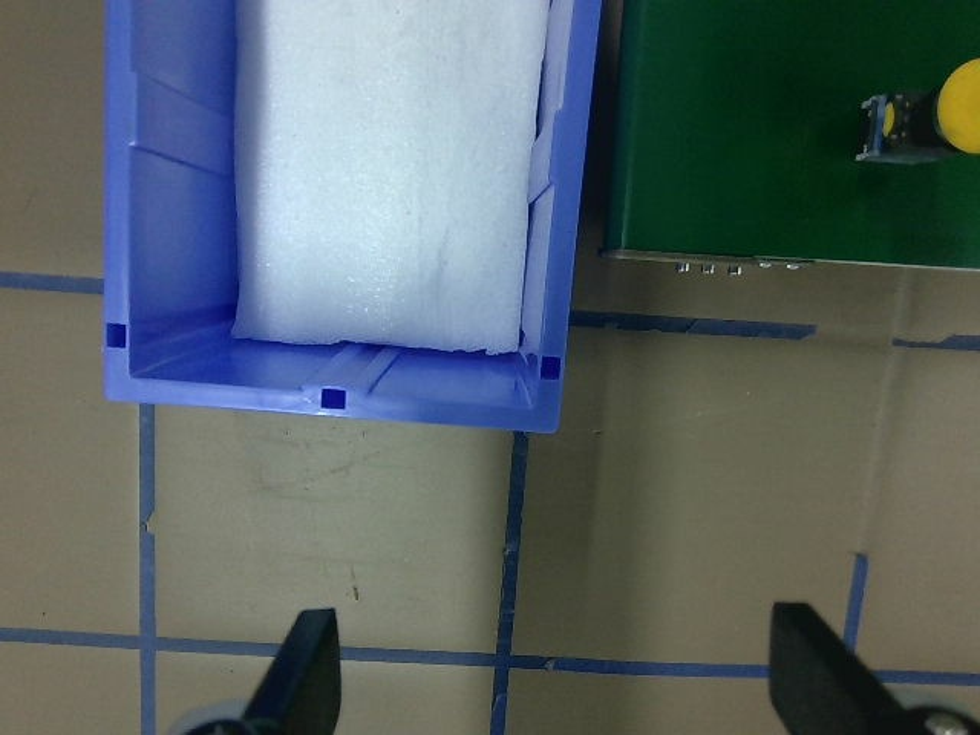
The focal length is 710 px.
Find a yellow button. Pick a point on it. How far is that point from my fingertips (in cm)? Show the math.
Where the fingertips would meet: at (549, 624), depth: about 16.0 cm
Yellow button: at (957, 107), depth: about 29.6 cm
Ahead = object depth - fingertip depth = 29.6 - 16.0 = 13.6 cm
Right of the fingertips: about 18.2 cm
Down from the fingertips: about -16.8 cm
Straight-line distance = sqrt(ahead^2 + right^2 + down^2) = sqrt(13.6^2 + 18.2^2 + (-16.8)^2) = 28.3 cm
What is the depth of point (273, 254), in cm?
40.6
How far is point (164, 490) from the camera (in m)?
0.462
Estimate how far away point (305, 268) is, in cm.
40.8
